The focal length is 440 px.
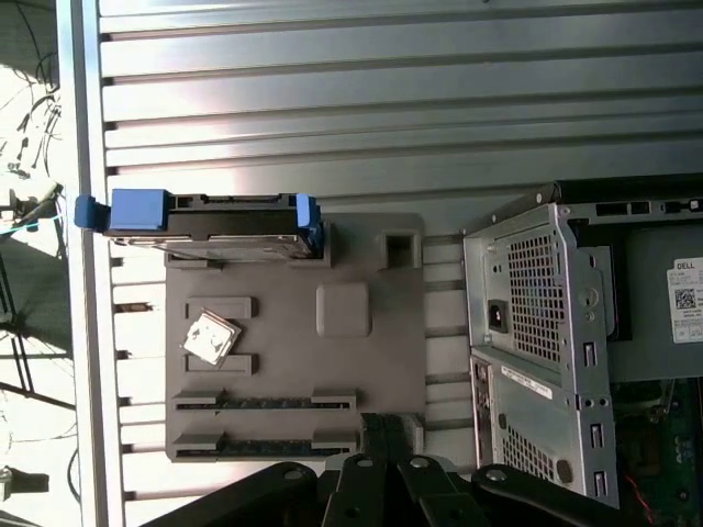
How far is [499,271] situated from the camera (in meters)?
0.33

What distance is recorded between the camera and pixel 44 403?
3.875 ft

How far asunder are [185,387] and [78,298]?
0.396 feet

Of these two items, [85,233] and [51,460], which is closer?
[85,233]

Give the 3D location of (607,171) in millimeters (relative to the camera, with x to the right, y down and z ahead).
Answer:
(228, -87, 383)

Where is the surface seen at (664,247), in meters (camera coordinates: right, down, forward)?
(0.160, -0.011, 0.220)

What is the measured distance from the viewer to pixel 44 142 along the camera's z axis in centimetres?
118.9

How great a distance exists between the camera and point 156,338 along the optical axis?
370 millimetres

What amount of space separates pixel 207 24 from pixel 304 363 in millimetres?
309

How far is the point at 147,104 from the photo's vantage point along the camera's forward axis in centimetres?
37.7

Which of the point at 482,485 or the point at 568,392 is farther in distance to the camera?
the point at 568,392

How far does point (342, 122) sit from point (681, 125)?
0.30 m

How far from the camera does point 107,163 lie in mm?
376

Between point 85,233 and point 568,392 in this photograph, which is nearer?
point 568,392

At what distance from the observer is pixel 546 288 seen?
25.4 centimetres

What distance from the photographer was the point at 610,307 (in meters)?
0.20

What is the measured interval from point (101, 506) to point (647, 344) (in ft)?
1.39

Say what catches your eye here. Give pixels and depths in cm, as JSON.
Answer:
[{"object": "open computer case", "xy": [549, 329], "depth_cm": 25.4}, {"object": "disk", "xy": [203, 225], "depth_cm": 21.9}, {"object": "bench", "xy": [328, 111], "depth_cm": 38.0}, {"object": "grey fixture plate", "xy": [363, 264], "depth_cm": 37.0}, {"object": "small silver chip", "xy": [210, 338], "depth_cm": 35.1}]
